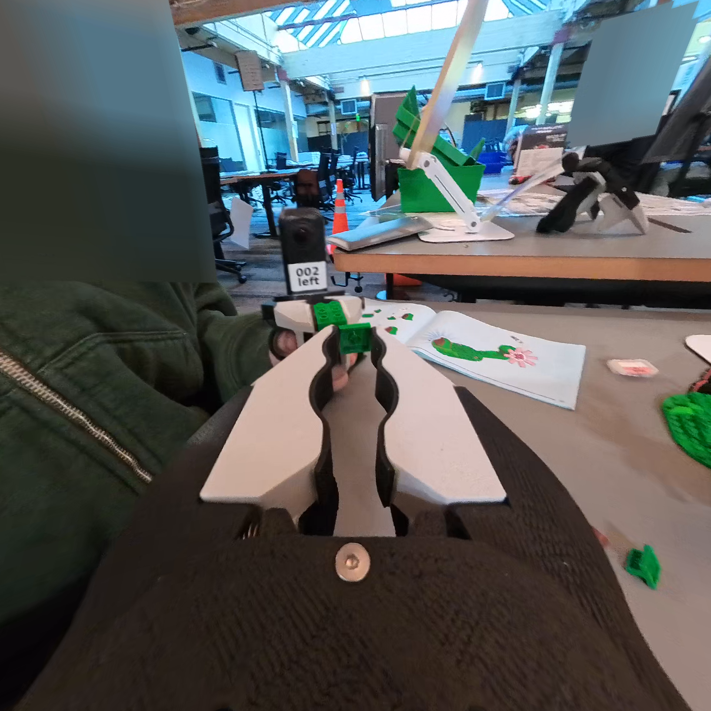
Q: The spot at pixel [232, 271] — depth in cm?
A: 276.7 cm
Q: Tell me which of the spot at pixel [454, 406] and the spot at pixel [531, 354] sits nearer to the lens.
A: The spot at pixel [454, 406]
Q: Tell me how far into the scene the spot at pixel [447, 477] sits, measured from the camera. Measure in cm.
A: 6.8 cm
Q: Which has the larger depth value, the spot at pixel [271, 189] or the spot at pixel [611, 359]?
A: The spot at pixel [271, 189]
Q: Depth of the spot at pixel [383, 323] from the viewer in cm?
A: 44.0 cm
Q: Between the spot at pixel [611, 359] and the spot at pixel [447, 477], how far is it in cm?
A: 40.0 cm
